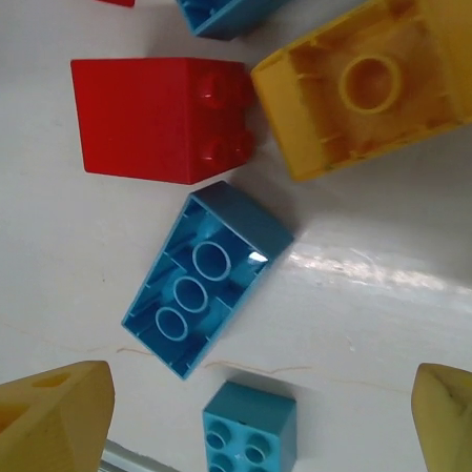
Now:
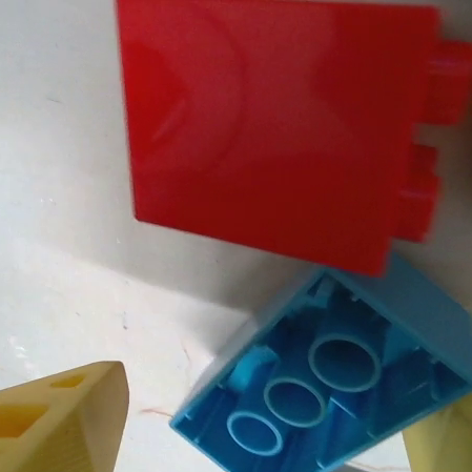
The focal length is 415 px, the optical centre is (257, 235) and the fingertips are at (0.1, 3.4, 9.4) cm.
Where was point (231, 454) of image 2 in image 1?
[159, 343]
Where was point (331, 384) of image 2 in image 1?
[207, 276]
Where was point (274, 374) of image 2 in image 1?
[177, 276]
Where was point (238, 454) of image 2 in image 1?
[163, 342]
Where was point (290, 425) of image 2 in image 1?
[190, 312]
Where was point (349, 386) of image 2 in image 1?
[216, 276]
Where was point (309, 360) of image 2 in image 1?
[194, 262]
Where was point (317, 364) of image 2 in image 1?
[198, 264]
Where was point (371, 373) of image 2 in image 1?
[226, 265]
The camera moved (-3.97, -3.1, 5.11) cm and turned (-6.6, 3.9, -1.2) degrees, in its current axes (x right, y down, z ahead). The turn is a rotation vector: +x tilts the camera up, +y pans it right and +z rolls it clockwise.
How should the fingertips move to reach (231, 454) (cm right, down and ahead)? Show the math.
Match in image 1: (159, 343)
Lens distortion: small
Corrected for the turn = (159, 343) rotated by (6.6, -3.9, 1.2) degrees = (129, 292)
Parallax in y = 292 - 454 = -162 px
Pixels from centre = 292 - 235 = 57 px
Depth = (focal length * move down - pixels from centre * move ahead) / parallax = (415 * (-3.1) - 57 * 5.11) / (-162) = (-1286.5 - 291.27) / (-162) = -1577.77 / (-162) = 9.7 cm
Right of the camera = (x - centre x) * depth / focal length = (231 - 257) * 9.7 / 415 = -0.6 cm
Down from the camera = (y - centre y) * depth / focal length = (454 - 235) * 9.7 / 415 = 5.1 cm
From the fingertips = (right, down, depth) - fingertips = (-0.6, 5.1, 9.7) - (0.1, 3.4, 9.4) = (-0.7, 1.7, 0.3) cm
If I closed now, would that point be between the fingertips? no
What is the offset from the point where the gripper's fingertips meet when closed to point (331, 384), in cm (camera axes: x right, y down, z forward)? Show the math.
Match in image 1: (207, 276)
Lens distortion: small
Corrected for the turn = (207, 276) rotated by (6.6, -3.9, 1.2) degrees = (178, 227)
Parallax in y = 227 - 384 = -157 px
Pixels from centre = 227 - 235 = -8 px
Depth = (focal length * move down - pixels from centre * move ahead) / parallax = (415 * (-3.1) - (-8) * 5.11) / (-157) = (-1286.5 - (-40.88)) / (-157) = -1245.62 / (-157) = 7.9 cm
Right of the camera = (x - centre x) * depth / focal length = (331 - 257) * 7.9 / 415 = 1.4 cm
Down from the camera = (y - centre y) * depth / focal length = (384 - 235) * 7.9 / 415 = 2.8 cm
From the fingertips = (right, down, depth) - fingertips = (1.4, 2.8, 7.9) - (0.1, 3.4, 9.4) = (1.3, -0.6, -1.5) cm
If I closed now, would that point be between the fingertips? maybe
